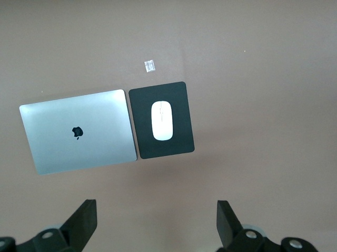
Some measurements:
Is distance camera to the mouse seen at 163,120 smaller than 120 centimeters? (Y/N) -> Y.
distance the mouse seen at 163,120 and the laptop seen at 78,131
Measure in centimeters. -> 24.6 centimeters.
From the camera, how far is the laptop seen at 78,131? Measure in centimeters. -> 58.8 centimeters.
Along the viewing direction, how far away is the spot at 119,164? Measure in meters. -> 0.613 meters.
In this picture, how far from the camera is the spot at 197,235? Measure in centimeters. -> 65.6 centimeters.
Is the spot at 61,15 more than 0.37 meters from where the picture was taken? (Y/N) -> Y.
